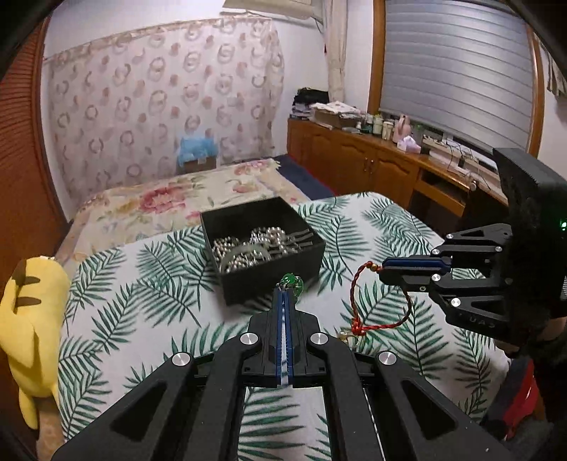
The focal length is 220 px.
distance from camera to the wooden cabinet at pixel (372, 163) (cm)?
roughly 138.5 cm
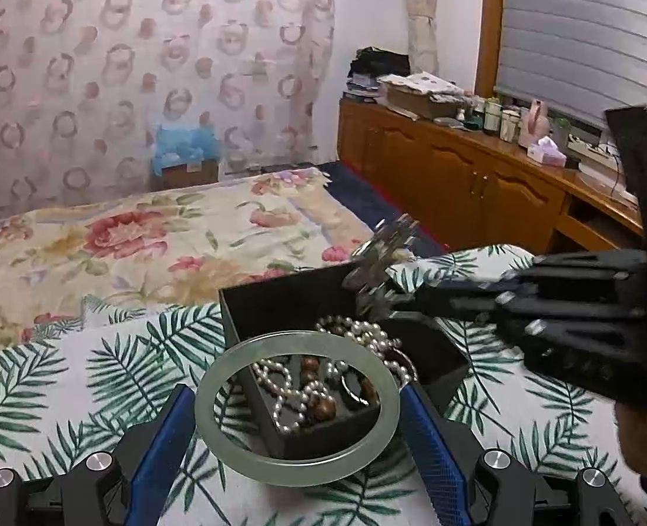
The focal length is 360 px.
distance from camera to the spot at pixel (230, 39) (cm)?
roughly 166.8 cm
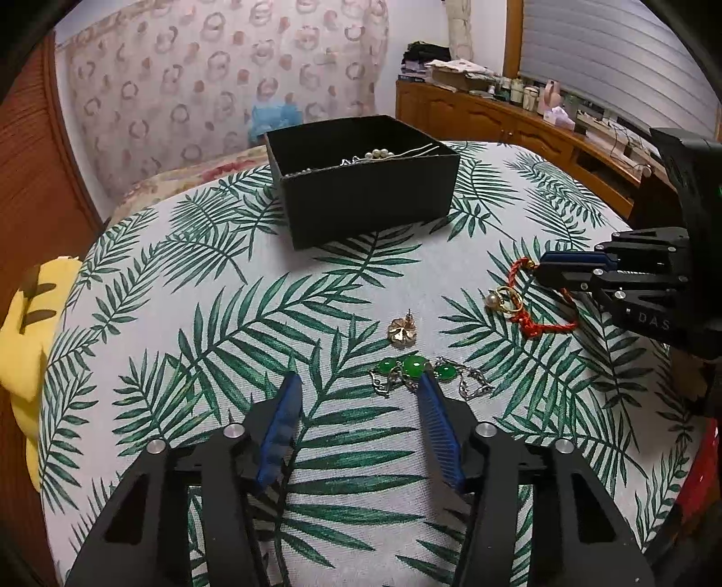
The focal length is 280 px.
distance from camera to the black box at pixel (366, 199) (cm)?
roughly 17.3 cm
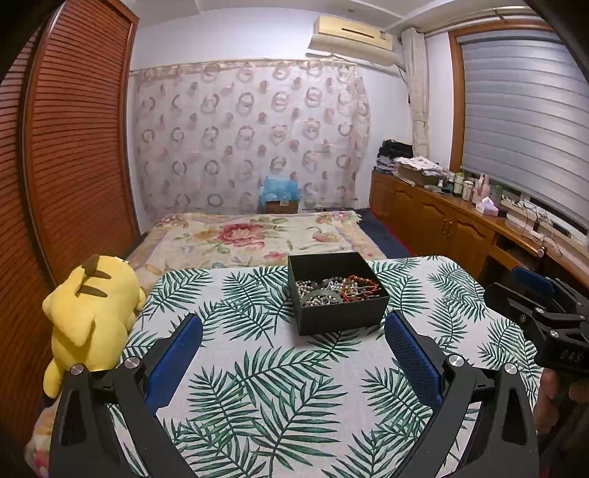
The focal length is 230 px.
distance from camera to the palm-leaf tablecloth at pixel (264, 389) (cm)?
roughly 21.5 cm
